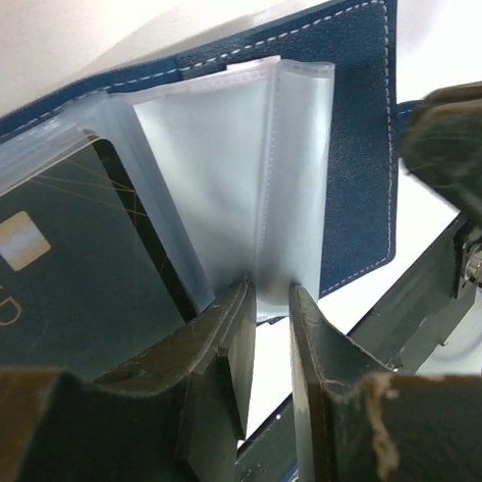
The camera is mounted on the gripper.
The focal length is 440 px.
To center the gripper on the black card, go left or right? left
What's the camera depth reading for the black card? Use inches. 4.0
